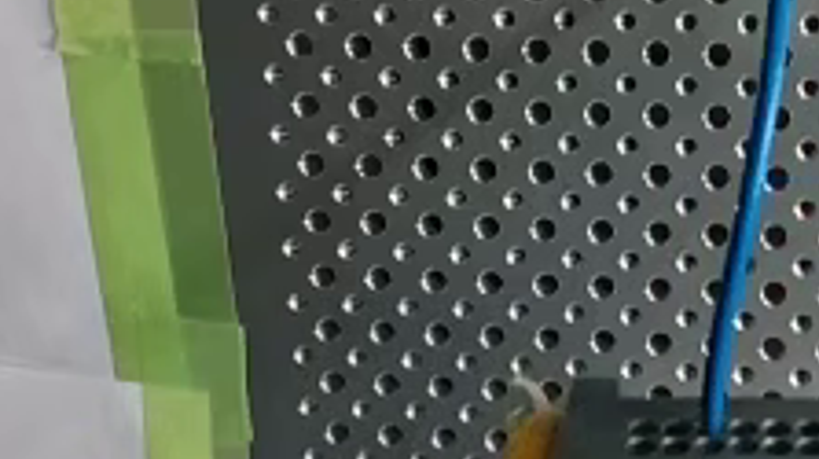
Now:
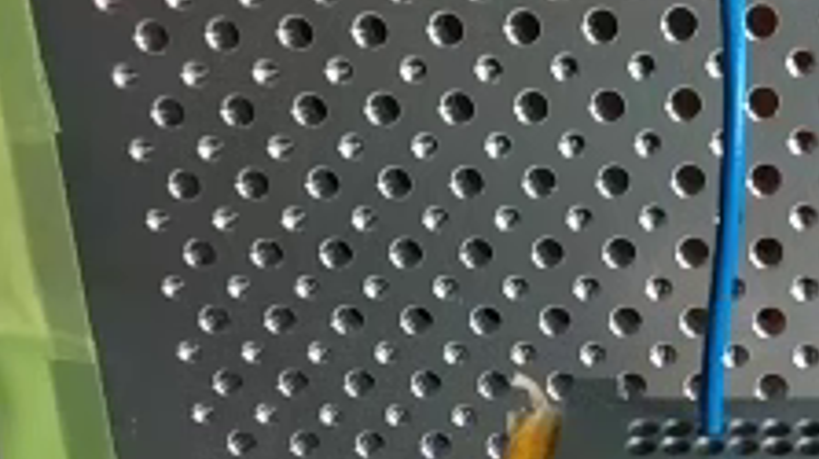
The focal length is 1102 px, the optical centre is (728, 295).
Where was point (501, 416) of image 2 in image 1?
out of view
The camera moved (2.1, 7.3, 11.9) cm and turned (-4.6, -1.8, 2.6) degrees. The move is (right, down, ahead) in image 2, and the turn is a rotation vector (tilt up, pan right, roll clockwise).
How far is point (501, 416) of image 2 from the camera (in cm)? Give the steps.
Same point in image 1: out of view, so can't triangulate
Depth by eye ≈ 32.2 cm
